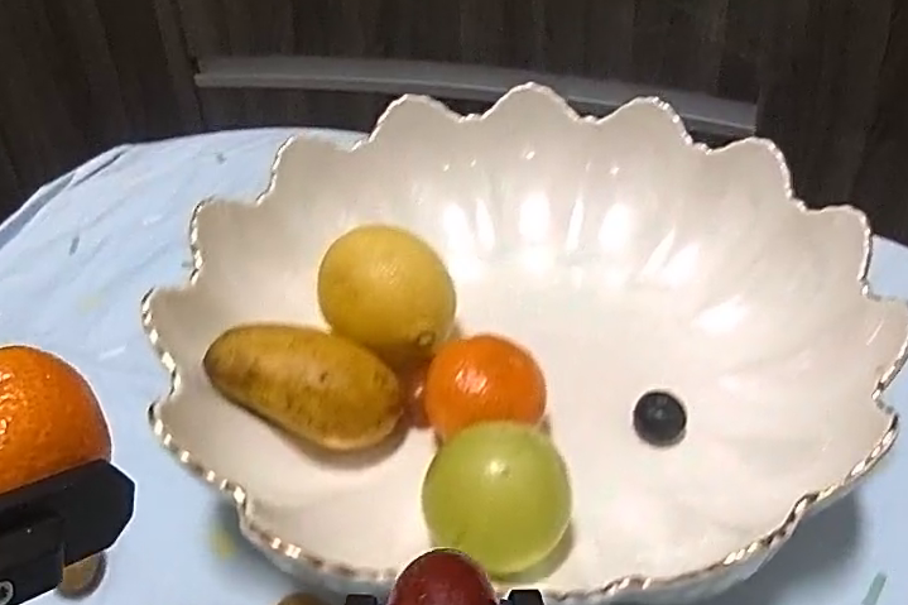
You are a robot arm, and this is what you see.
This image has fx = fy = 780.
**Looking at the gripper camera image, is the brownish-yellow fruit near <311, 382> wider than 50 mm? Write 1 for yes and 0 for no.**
0

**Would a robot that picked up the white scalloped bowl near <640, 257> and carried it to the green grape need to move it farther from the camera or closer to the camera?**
closer

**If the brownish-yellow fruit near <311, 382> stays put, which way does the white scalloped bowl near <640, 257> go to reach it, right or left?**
left

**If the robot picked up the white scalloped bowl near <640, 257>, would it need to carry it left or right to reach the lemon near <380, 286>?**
left

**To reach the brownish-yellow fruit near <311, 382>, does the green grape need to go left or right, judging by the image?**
left

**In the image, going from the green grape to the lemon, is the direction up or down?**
up

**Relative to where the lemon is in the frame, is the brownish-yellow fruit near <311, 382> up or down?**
down

